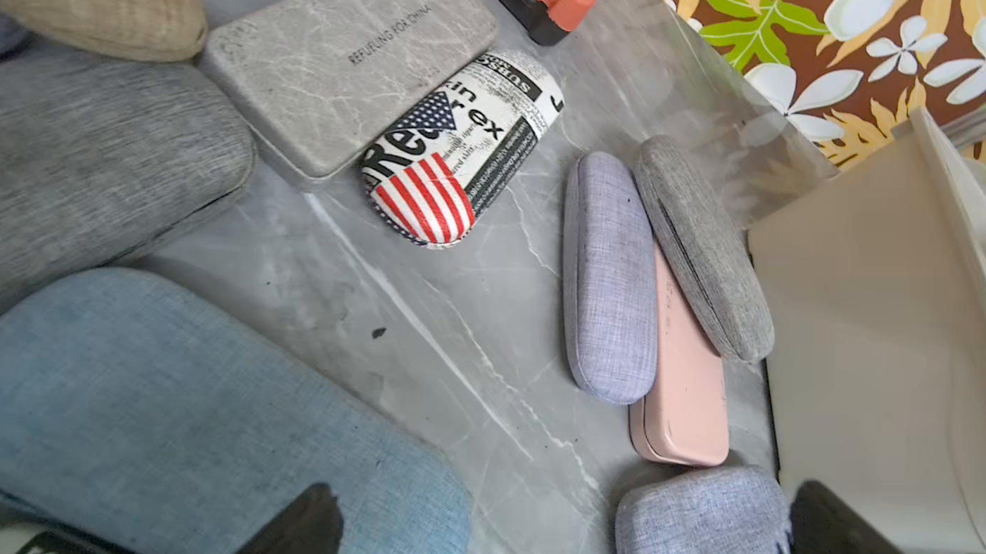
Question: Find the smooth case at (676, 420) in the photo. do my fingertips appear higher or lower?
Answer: lower

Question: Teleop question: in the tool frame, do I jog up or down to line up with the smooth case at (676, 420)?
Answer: down

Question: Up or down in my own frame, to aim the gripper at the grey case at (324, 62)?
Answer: up

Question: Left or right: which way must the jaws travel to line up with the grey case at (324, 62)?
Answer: left

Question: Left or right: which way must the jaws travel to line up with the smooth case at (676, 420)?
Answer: right

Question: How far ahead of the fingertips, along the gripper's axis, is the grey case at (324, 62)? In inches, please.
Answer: approx. 6.4 inches

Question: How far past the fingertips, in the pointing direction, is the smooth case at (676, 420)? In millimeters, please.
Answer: approx. 147 millimeters

